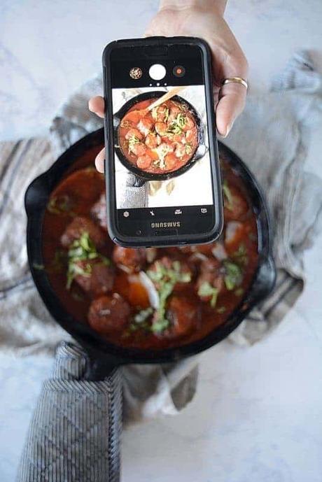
Prompt: Estimate the distance that separates the black phone case at x=110, y=150 and the smartphone at x=162, y=142.
a) 2.6 cm
b) 1.7 cm
c) 4.2 cm
d) 6.5 cm
Response: c) 4.2 cm

Prompt: would the black phone case be more than 17 cm across
a) No
b) Yes
Response: a) No

Prompt: Give your best guess for how wide the smartphone is.
a) 19.3 cm
b) 8.9 cm
c) 90.1 cm
d) 41.7 cm
Response: b) 8.9 cm

Prompt: Length of the smartphone (longest side)?
a) 16.7 cm
b) 8.7 cm
c) 32.1 cm
Response: a) 16.7 cm

Prompt: Longest side of the black phone case — how long?
a) 16.4 cm
b) 26.2 cm
c) 6.4 cm
d) 10.3 cm
Response: a) 16.4 cm

